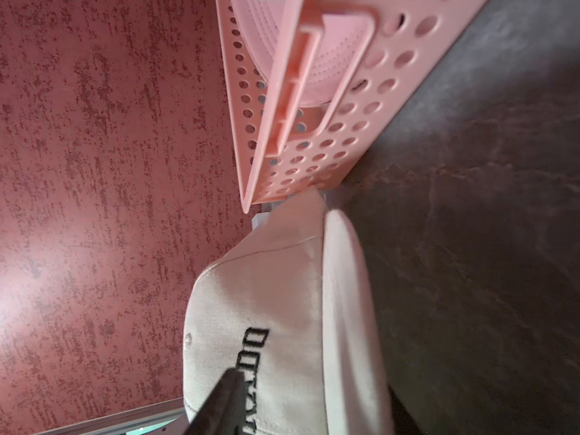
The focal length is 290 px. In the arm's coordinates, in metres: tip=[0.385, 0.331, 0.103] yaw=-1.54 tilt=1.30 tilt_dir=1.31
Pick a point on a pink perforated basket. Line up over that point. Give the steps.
Pink perforated basket: pixel (416, 1)
Spot straight below the gripper: (507, 340)
Error right in the image: about -0.016 m
Error up in the image: about 0.118 m
Image right, in the arm's axes = (cos(yaw), sin(yaw)) = (cos(-1.54), sin(-1.54)) = (0.031, -1.000)
Image up, in the arm's axes = (-sin(yaw), cos(yaw)) = (1.000, 0.031)
Move = error right * image right + error up * image up = -0.016 * (0.031, -1.000) + 0.118 * (1.000, 0.031) = (0.118, 0.020) m
New position = tip + move = (0.385, 0.331) + (0.118, 0.020) = (0.503, 0.351) m
Distance to move = sqrt(0.118^2 + 0.020^2) = 0.120 m
Lined up already (within 0.02 m)? 0.120 >= 0.02, so no
